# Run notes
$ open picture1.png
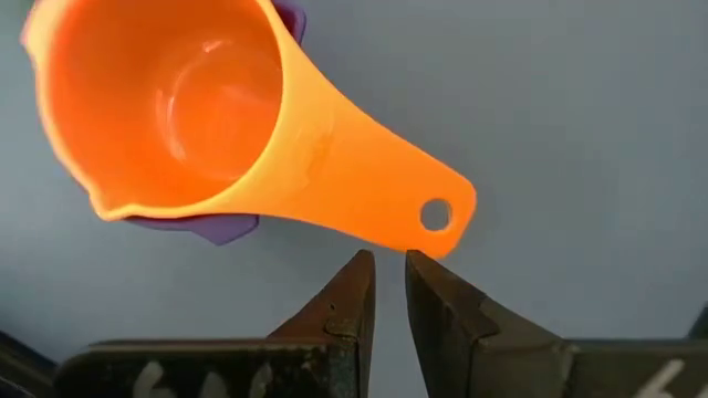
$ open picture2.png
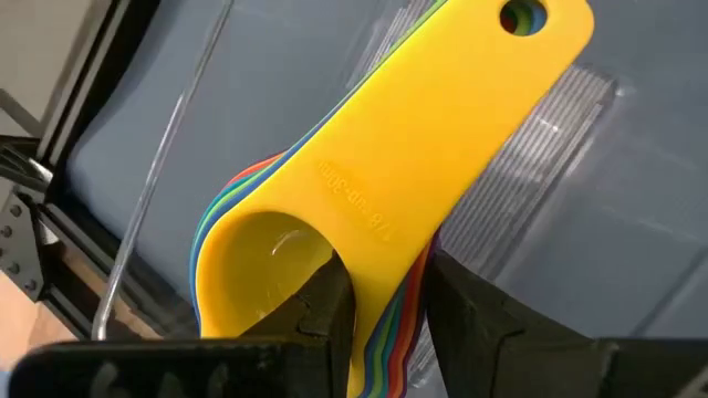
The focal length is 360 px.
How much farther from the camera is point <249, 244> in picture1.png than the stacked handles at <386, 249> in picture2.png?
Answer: 7.8 centimetres.
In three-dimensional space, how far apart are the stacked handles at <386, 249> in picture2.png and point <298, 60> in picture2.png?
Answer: Around 16.3 centimetres.
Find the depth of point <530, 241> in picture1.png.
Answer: Around 14.7 centimetres.
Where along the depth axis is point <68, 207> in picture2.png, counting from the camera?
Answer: Around 26.6 centimetres.
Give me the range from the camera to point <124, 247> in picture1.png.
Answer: Around 16.8 centimetres.
